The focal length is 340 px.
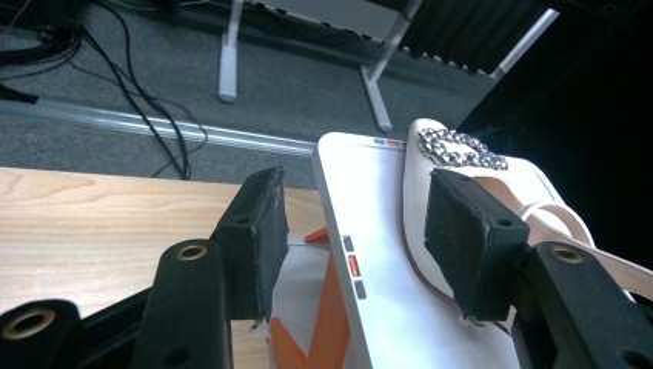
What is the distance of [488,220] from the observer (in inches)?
2.99

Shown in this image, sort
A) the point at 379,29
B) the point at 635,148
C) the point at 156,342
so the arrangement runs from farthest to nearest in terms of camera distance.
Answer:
the point at 379,29
the point at 635,148
the point at 156,342

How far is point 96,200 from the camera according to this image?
31.9 centimetres

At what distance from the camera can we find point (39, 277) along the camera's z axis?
0.875ft

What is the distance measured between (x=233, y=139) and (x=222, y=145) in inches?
2.12

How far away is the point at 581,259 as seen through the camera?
0.067 meters

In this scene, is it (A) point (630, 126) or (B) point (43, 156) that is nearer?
(B) point (43, 156)

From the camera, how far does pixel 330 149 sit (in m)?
0.224

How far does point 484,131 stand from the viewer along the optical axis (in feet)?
5.113

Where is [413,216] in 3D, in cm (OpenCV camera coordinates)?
(5.1, 1.8, 19.6)

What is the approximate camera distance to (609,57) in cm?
111.8

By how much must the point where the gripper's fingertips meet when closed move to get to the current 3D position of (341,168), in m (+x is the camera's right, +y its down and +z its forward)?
(0.000, -0.013, 0.107)

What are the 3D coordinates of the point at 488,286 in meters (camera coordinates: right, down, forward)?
(0.038, 0.024, 0.078)

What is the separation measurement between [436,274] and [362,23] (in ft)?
5.634

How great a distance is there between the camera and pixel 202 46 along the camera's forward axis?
154.7cm

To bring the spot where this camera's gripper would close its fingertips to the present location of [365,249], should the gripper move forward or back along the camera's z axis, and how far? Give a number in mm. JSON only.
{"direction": "forward", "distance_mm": 74}

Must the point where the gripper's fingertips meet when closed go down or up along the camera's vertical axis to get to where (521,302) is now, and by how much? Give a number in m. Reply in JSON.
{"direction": "down", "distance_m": 0.024}

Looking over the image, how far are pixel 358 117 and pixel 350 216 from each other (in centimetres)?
150.8

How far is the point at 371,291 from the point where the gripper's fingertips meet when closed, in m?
0.081

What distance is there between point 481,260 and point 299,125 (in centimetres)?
141.3

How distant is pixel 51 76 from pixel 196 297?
148.2 centimetres

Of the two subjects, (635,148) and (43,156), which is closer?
(43,156)

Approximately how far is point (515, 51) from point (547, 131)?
158.6 cm

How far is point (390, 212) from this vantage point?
211 millimetres

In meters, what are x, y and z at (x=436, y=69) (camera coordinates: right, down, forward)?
(0.788, -0.826, 2.391)

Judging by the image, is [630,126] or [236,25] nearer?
[630,126]

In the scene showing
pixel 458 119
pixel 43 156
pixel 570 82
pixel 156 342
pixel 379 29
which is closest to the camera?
pixel 156 342
